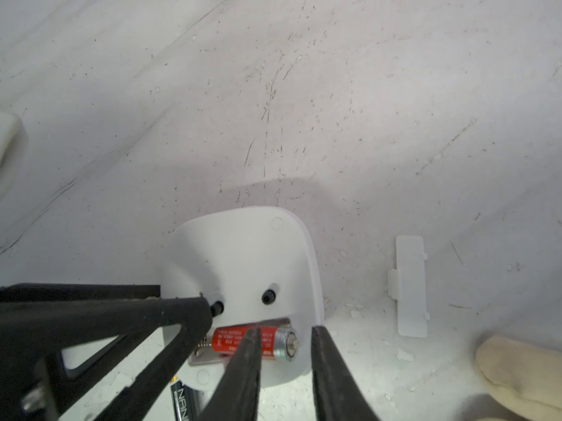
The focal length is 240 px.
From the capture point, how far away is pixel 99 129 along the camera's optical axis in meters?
0.211

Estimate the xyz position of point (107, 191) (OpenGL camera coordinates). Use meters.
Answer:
(-0.145, 0.015, -0.200)

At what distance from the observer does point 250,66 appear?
195 mm

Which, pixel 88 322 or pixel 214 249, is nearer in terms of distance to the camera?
pixel 88 322

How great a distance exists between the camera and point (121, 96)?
21.2cm

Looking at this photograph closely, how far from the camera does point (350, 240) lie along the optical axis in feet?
0.531

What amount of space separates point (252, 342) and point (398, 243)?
0.381ft

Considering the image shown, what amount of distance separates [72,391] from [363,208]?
0.622ft

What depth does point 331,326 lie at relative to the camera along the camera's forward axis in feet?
0.512

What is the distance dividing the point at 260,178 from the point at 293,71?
8.6cm

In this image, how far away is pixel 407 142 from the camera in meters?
0.165

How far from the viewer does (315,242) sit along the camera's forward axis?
16.6 cm

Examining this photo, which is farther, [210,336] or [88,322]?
[210,336]

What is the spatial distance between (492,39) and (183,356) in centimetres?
27.2

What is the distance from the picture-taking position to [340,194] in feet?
0.550

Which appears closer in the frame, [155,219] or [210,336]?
[210,336]

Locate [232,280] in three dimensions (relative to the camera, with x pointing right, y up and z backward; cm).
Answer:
(-2.7, -3.6, -13.3)

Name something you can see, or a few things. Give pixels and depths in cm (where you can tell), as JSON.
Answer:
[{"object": "white alarm", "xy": [243, 255], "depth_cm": 13.3}, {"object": "red battery", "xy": [232, 337]}, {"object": "white compartment cover", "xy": [411, 287], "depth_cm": 15.1}]
